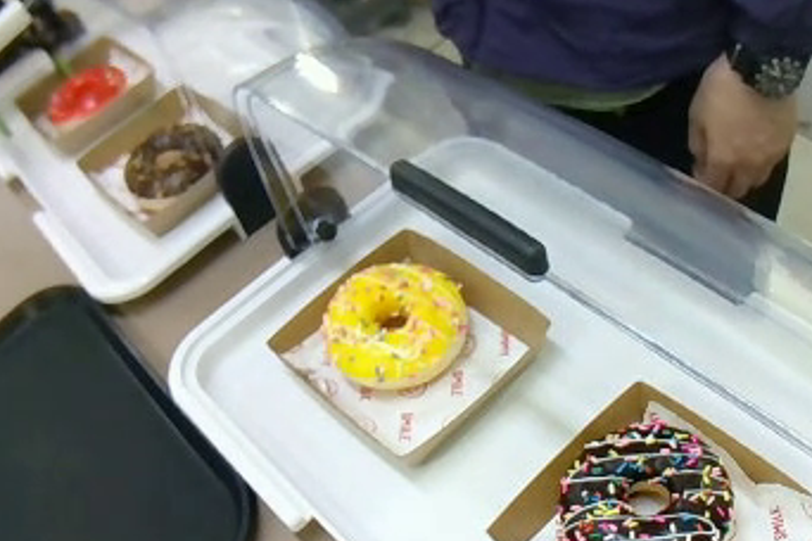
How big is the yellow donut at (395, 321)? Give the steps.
Real size ≈ 9.6 cm
Edge pixels: (324, 327), (468, 327)
Apparent size = 468 − 324 = 144 px
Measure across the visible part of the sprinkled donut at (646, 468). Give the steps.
Real size ≈ 9.2 cm
Edge pixels: (564, 533), (728, 478)
Apparent size = √((728 − 564)² + (533 − 478)²) = 173 px
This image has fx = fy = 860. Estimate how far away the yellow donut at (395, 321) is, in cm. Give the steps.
Distance = focal length × real size ÷ apparent size = 860 × 9.6 ÷ 144 = 57.3 cm
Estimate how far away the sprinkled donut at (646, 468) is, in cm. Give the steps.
Distance = focal length × real size ÷ apparent size = 860 × 9.2 ÷ 173 = 45.7 cm
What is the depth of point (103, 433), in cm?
58.0
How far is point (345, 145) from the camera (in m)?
0.55
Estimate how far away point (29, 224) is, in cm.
74.8
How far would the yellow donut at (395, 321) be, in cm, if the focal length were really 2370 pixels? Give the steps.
Distance = focal length × real size ÷ apparent size = 2370 × 9.6 ÷ 144 = 158.0 cm
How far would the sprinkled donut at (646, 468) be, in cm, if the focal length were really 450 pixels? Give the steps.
Distance = focal length × real size ÷ apparent size = 450 × 9.2 ÷ 173 = 23.9 cm
